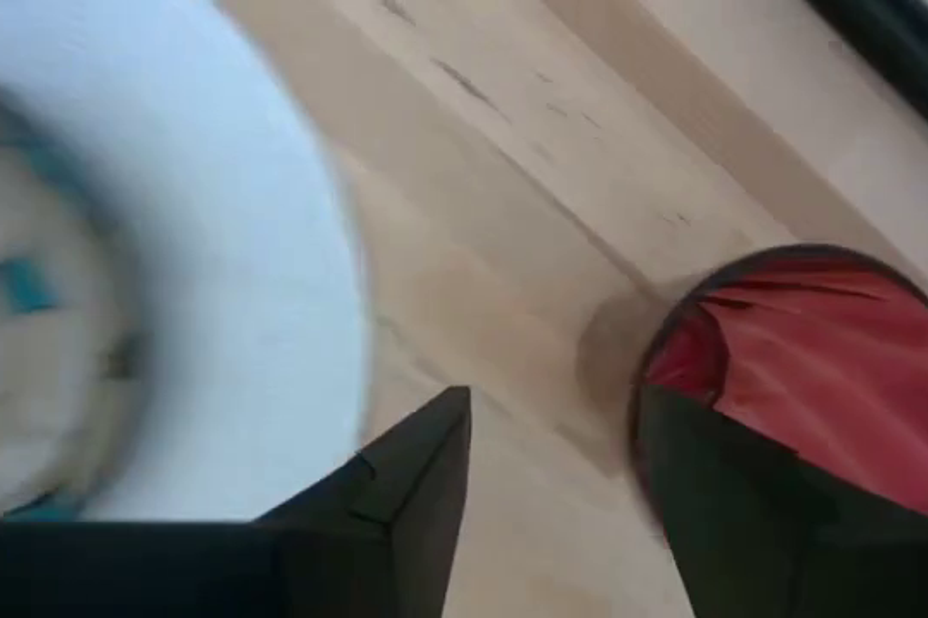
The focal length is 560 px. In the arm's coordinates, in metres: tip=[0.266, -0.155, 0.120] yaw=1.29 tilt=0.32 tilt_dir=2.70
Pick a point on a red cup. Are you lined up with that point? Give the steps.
Red cup: pixel (825, 387)
Where the gripper would land: (510, 341)
Error right in the image: about 0.146 m
Error up in the image: about -0.021 m
Image right, in the arm's axes = (cos(yaw), sin(yaw)) = (cos(1.29), sin(1.29)) = (0.277, 0.961)
Image up, in the arm's axes = (-sin(yaw), cos(yaw)) = (-0.961, 0.277)
Move = error right * image right + error up * image up = 0.146 * (0.277, 0.961) + (-0.021) * (-0.961, 0.277) = (0.061, 0.134) m
Target = tip + move = (0.266, -0.155) + (0.061, 0.134) = (0.327, -0.021) m
Length of the move = sqrt(0.061^2 + 0.134^2) = 0.147 m
Lined up (within 0.02 m)? 0.147 >= 0.02, so no
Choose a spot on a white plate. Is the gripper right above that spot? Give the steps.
White plate: pixel (243, 258)
Where the gripper would land: (510, 341)
Error right in the image: about -0.111 m
Error up in the image: about 0.035 m
Image right, in the arm's axes = (cos(yaw), sin(yaw)) = (cos(1.29), sin(1.29)) = (0.277, 0.961)
Image up, in the arm's axes = (-sin(yaw), cos(yaw)) = (-0.961, 0.277)
Move = error right * image right + error up * image up = -0.111 * (0.277, 0.961) + 0.035 * (-0.961, 0.277) = (-0.064, -0.097) m
Target = tip + move = (0.266, -0.155) + (-0.064, -0.097) = (0.202, -0.252) m
Length of the move = sqrt((-0.064)^2 + (-0.097)^2) = 0.116 m
Lined up (within 0.02 m)? 0.116 >= 0.02, so no
